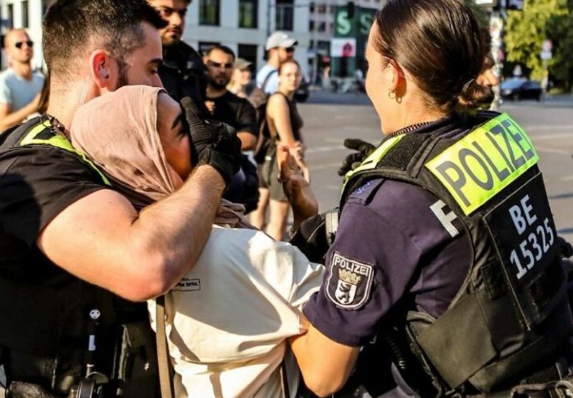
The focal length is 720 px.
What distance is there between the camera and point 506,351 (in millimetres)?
1672

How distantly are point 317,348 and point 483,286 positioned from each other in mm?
407

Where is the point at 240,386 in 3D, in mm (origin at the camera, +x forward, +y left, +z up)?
(1685, 108, -441)

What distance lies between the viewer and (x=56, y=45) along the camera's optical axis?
206cm

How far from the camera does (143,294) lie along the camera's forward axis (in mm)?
1557

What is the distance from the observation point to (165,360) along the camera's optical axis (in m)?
1.68

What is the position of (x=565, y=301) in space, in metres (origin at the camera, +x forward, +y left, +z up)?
(1.86, -0.72, -0.27)

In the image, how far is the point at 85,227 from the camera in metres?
1.59

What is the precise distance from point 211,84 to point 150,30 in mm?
3692

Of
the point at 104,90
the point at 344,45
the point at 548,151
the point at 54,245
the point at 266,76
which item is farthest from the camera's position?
the point at 344,45

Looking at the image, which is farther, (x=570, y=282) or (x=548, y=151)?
(x=548, y=151)

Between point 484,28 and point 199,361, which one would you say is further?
point 484,28

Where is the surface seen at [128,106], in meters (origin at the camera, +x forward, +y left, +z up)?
(1.70, 0.37, 0.22)

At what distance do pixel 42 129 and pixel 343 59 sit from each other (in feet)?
178

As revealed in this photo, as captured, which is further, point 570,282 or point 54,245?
point 570,282

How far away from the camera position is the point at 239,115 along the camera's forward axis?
18.6 feet

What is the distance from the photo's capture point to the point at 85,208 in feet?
5.29

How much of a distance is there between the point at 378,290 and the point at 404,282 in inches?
2.5

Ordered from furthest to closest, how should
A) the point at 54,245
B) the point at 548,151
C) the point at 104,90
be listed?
the point at 548,151, the point at 104,90, the point at 54,245

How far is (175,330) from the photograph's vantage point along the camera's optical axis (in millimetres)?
1687

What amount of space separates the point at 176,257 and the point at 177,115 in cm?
40

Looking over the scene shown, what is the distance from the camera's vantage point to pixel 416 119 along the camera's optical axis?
1839 mm

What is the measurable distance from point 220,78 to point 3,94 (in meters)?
1.81
